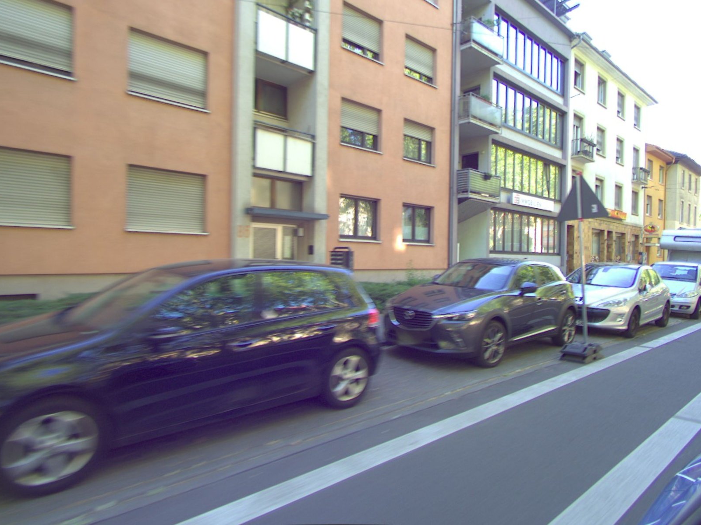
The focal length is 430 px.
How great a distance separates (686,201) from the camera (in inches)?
1523

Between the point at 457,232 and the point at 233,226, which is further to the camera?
the point at 457,232

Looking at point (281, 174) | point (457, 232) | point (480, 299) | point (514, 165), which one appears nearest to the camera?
point (480, 299)

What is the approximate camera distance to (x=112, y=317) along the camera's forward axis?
3.25 metres

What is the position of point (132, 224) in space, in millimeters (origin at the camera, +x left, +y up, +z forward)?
(4813, 806, 9477)

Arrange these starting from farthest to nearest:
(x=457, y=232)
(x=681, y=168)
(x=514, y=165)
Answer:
(x=681, y=168), (x=514, y=165), (x=457, y=232)

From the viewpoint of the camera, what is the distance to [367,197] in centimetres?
1430

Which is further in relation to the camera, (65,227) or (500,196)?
(500,196)

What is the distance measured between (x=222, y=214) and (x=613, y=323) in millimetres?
8999

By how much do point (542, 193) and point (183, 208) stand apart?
60.9ft

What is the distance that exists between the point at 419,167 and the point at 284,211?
258 inches

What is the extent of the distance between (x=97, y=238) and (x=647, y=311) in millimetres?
11849

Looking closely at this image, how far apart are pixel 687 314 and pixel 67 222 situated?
1629 centimetres

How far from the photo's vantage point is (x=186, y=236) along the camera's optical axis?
33.2 ft

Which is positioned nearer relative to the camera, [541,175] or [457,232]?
[457,232]

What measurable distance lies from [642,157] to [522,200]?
19.3 metres

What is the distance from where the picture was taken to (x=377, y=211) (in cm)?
1451

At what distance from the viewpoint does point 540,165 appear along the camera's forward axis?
22792 millimetres

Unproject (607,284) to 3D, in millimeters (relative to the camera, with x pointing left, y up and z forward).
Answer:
(-5578, -460, 9584)

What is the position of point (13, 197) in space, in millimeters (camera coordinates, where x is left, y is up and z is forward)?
(6373, 1187, 8059)

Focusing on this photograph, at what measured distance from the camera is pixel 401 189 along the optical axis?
15.1 metres

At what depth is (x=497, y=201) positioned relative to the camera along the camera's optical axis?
19.0 m

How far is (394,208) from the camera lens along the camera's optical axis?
14855 mm
